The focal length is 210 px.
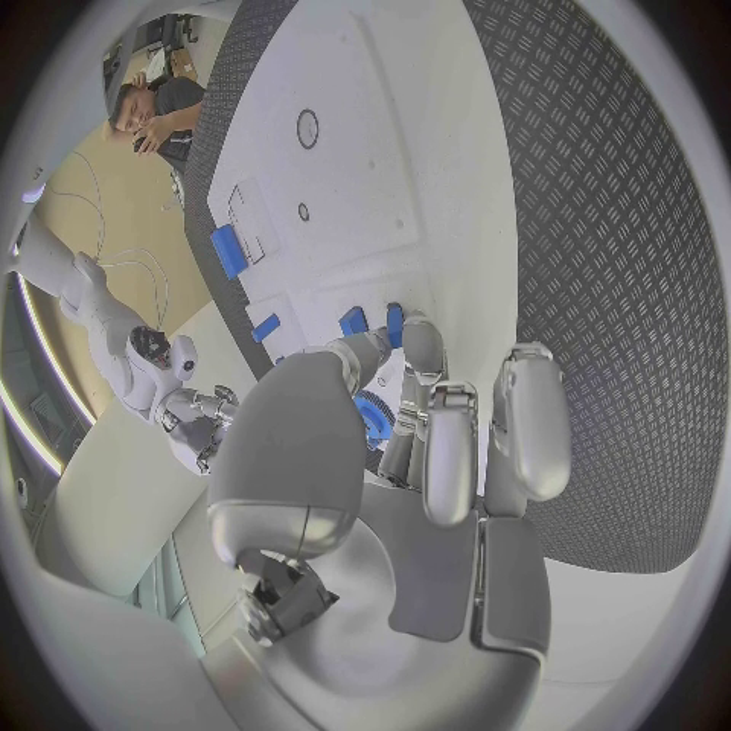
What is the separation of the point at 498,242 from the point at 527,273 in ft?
0.071

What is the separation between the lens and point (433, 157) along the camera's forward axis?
0.251 ft

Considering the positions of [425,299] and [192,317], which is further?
[192,317]

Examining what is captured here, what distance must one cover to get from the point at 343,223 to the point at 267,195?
9.8 cm

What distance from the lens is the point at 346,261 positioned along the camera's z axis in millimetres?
141

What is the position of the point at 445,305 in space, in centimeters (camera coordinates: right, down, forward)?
(4.6, -3.0, 11.7)

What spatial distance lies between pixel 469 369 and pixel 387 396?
0.316ft

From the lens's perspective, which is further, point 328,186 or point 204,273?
point 204,273

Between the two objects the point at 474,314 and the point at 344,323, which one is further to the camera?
the point at 344,323

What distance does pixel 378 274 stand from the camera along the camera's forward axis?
0.131 metres

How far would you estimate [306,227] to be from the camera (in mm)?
147

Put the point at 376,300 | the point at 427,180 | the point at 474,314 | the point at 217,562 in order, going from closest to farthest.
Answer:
the point at 427,180, the point at 474,314, the point at 376,300, the point at 217,562

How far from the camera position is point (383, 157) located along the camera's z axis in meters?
0.088

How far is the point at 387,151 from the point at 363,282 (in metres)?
0.072

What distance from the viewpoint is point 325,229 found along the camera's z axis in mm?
137

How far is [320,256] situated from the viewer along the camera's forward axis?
155 mm

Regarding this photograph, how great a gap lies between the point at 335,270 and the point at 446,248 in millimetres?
86

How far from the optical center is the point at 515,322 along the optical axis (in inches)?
3.83

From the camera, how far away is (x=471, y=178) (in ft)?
0.239

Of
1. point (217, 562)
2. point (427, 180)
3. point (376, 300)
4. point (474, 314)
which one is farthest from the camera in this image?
point (217, 562)

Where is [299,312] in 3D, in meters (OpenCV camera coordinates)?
(-0.079, -0.051, 0.226)

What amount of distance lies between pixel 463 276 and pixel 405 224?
1.53 inches

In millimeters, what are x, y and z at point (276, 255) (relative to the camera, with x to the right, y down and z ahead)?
(-98, -97, 198)
